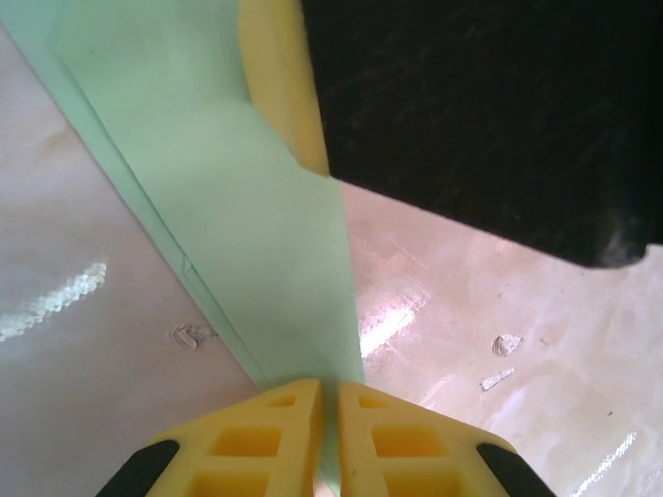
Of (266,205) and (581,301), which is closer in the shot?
(266,205)

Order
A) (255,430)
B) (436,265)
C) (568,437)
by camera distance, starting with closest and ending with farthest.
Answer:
(255,430), (436,265), (568,437)

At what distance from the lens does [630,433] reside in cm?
13.3

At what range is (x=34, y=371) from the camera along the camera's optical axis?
7.5 centimetres

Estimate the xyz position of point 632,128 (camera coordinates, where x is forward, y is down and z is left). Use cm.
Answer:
(2.7, -0.8, -2.0)

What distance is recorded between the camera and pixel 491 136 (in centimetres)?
2.9

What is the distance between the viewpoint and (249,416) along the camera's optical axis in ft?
0.236

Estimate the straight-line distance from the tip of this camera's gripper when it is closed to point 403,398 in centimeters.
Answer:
2.1

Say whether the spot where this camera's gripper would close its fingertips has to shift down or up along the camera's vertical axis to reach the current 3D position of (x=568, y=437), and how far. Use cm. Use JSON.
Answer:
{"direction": "down", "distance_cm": 2.3}

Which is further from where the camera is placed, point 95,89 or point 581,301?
point 581,301

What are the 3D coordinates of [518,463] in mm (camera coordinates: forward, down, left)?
(58, 30, -28)

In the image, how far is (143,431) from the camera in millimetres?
82

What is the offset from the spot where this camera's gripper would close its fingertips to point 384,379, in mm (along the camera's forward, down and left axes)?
(6, -3, -14)

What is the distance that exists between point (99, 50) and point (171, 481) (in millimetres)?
73

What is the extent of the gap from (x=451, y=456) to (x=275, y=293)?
46 mm

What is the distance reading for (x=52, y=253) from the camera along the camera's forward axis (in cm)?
7.4

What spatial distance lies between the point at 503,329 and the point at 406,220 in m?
0.043

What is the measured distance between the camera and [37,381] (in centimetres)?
7.5

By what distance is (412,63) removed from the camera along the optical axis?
0.030m

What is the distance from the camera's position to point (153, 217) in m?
0.079

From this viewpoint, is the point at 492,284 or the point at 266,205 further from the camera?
the point at 492,284

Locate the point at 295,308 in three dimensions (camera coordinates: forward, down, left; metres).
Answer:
(0.091, 0.012, 0.006)

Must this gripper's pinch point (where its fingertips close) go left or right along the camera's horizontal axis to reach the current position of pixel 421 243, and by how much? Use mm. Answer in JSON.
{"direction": "right", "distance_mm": 23}

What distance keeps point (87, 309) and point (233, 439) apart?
3.7 cm

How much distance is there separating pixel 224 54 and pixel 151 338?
5.8 cm

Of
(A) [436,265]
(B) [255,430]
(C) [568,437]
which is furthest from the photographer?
(C) [568,437]
